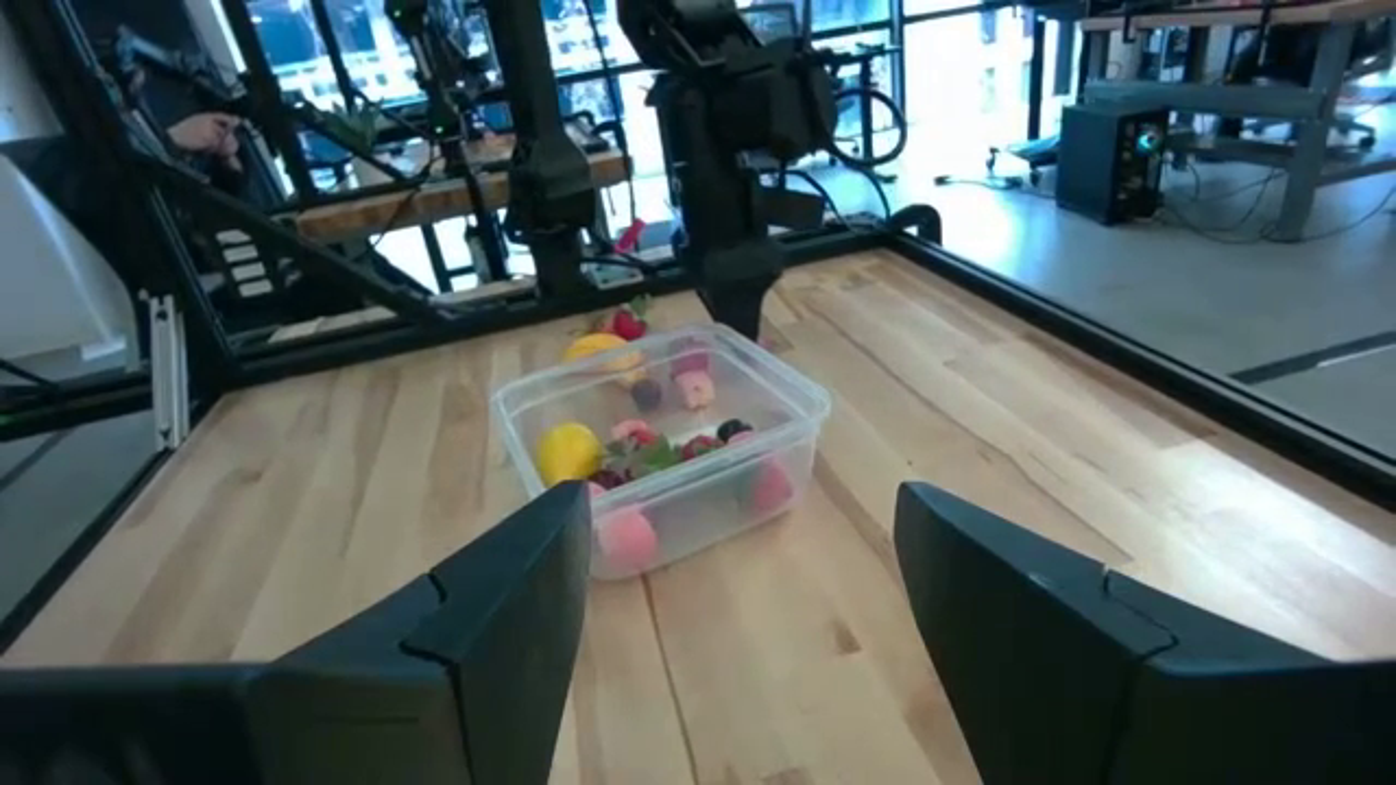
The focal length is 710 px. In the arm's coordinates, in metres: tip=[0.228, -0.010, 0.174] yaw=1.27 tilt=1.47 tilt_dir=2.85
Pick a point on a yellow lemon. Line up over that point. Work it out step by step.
Yellow lemon: pixel (570, 445)
Going straight down, the gripper lands: below the image
Error right in the image ≈ -0.109 m
Error up in the image ≈ 0.284 m
Image right, in the arm's axes = (cos(yaw), sin(yaw)) = (cos(1.27), sin(1.27)) = (0.296, 0.955)
Image up, in the arm's axes = (-sin(yaw), cos(yaw)) = (-0.955, 0.296)
Move = error right · image right + error up · image up = -0.109 · (0.296, 0.955) + 0.284 · (-0.955, 0.296) = (-0.303, -0.020) m
Target = tip + move = (0.228, -0.010) + (-0.303, -0.020) = (-0.075, -0.030) m
Length of the move = √((-0.303)² + (-0.020)²) = 0.304 m
Lined up to begin with (within 0.02 m)? 0.304 ≥ 0.02, so no
